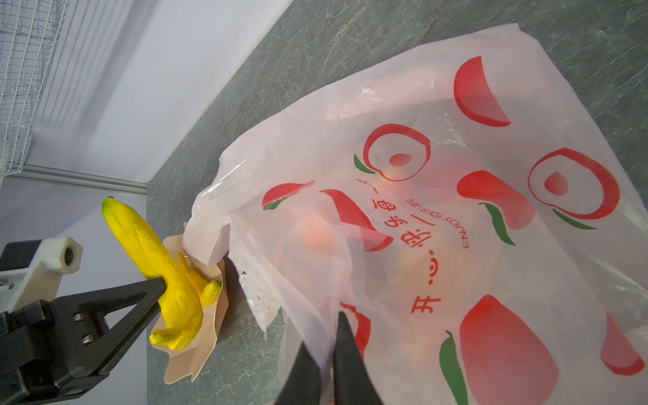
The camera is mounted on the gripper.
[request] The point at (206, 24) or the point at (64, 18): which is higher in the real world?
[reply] The point at (64, 18).
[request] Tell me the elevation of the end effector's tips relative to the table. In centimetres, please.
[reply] 18 centimeters.
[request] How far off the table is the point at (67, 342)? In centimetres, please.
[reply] 22 centimeters.
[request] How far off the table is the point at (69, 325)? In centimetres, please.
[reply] 22 centimeters.
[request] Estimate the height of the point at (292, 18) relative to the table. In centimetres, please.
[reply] 0 centimeters.
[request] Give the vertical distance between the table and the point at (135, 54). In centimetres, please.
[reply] 15 centimeters.
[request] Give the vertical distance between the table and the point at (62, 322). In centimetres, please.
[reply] 22 centimeters.
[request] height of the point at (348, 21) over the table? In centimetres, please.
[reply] 0 centimeters.
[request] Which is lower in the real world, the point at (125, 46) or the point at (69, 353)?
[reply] The point at (125, 46).
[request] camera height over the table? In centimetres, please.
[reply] 26 centimeters.
